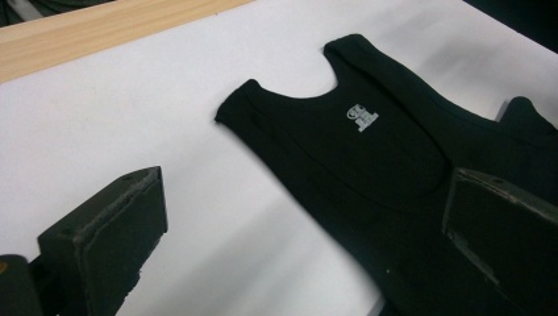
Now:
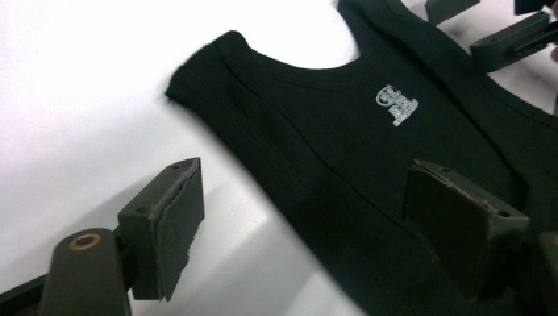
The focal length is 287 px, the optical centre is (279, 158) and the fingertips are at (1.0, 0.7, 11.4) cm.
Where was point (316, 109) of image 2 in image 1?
[305, 124]
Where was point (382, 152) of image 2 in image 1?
[349, 148]
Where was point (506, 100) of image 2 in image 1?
[449, 109]
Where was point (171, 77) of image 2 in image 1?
[218, 109]
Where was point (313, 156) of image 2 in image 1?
[304, 153]
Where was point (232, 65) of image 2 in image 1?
[252, 100]
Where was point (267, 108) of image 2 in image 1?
[274, 125]
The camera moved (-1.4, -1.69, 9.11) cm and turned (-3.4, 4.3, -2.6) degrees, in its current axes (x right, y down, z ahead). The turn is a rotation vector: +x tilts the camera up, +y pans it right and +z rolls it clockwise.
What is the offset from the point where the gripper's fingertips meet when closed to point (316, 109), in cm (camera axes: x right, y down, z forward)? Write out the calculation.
Match in image 1: (305, 124)
Lens distortion: small
Corrected for the turn = (305, 124) rotated by (3.4, -4.3, 2.6) degrees = (285, 108)
Disparity in x = 285 - 316 = -31 px
Pixels from centre = 285 - 279 = 6 px
Depth = (focal length · move right - pixels from centre · move ahead) / disparity = (287 · (-1.4) - 6 · 9.11) / (-31) = (-401.8 - 54.66) / (-31) = -456.46 / (-31) = 14.7 cm
Right of the camera = (x - centre x) · depth / focal length = (316 - 279) · 14.7 / 287 = 1.9 cm
Down from the camera = (y - centre y) · depth / focal length = (109 - 158) · 14.7 / 287 = -2.5 cm
Offset = (right, down, depth) - fingertips = (1.9, -2.5, 14.7) - (1.0, 0.7, 11.4) = (0.9, -3.2, 3.3) cm
Between the fingers? no
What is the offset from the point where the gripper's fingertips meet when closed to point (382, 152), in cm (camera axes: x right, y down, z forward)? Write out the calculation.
Match in image 1: (349, 148)
Lens distortion: small
Corrected for the turn = (349, 148) rotated by (3.4, -4.3, 2.6) degrees = (328, 134)
Disparity in x = 328 - 382 = -54 px
Pixels from centre = 328 - 279 = 49 px
Depth = (focal length · move right - pixels from centre · move ahead) / disparity = (287 · (-1.4) - 49 · 9.11) / (-54) = (-401.8 - 446.39) / (-54) = -848.19 / (-54) = 15.7 cm
Right of the camera = (x - centre x) · depth / focal length = (382 - 279) · 15.7 / 287 = 5.6 cm
Down from the camera = (y - centre y) · depth / focal length = (152 - 158) · 15.7 / 287 = -0.3 cm
Offset = (right, down, depth) - fingertips = (5.6, -0.3, 15.7) - (1.0, 0.7, 11.4) = (4.6, -1.0, 4.3) cm
Between the fingers? no
